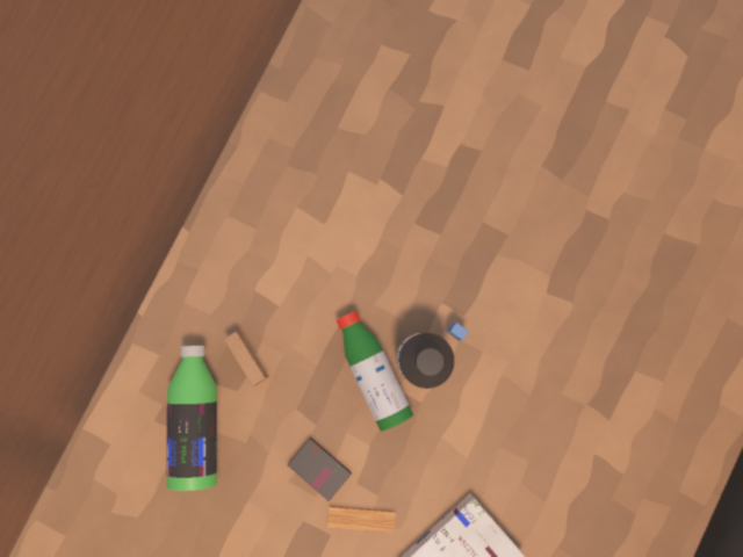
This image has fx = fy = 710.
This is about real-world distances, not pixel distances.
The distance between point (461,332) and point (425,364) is 11.9 cm.
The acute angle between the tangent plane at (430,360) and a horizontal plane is 0 deg.
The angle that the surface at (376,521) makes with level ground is 0 deg.
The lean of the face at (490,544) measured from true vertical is 90 deg.
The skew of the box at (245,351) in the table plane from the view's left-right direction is 57 deg.
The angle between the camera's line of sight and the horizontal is 85 deg.
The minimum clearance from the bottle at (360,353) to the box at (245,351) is 10.4 cm.
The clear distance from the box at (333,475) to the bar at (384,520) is 0.8 cm.
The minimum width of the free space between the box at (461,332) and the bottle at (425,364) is 1.6 cm.
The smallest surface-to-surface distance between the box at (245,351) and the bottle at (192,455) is 2.7 cm.
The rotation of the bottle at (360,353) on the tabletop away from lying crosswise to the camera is 65 deg.
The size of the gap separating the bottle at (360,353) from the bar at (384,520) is 10.4 cm.
